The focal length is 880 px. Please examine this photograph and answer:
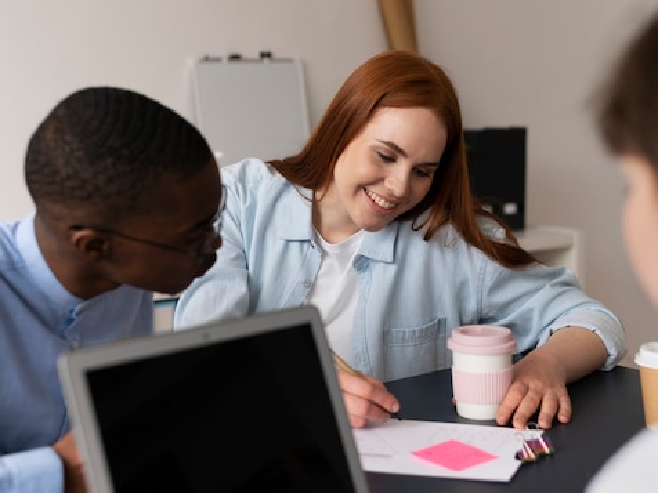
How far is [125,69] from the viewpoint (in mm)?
2662

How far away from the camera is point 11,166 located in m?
2.53

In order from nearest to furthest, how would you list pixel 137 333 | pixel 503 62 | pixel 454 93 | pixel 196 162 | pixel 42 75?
pixel 196 162
pixel 137 333
pixel 454 93
pixel 42 75
pixel 503 62

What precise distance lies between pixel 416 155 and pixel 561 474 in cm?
66

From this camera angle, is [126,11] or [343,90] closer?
[343,90]

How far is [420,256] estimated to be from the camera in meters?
1.65

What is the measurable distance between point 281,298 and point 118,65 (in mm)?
1343

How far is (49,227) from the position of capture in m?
1.05

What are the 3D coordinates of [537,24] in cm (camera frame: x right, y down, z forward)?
(85, -91, 356)

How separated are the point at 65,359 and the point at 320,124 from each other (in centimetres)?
99

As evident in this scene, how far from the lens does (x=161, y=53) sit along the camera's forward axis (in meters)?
2.72

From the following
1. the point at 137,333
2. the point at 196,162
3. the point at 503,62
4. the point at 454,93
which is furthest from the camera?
the point at 503,62

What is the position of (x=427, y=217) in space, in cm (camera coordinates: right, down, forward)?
(19, -6, 168)

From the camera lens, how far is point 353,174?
5.16 feet

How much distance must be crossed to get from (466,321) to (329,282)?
269mm

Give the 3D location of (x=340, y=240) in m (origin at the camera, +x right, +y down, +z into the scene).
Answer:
(0.02, -0.01, 1.69)

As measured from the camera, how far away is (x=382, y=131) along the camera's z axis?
5.03 ft

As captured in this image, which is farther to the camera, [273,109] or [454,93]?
[273,109]

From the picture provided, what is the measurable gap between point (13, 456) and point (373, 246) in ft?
2.84

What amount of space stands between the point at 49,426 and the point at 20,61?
1683mm

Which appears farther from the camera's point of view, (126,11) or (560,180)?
(560,180)

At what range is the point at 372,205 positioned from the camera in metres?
1.57

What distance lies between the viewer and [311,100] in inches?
120
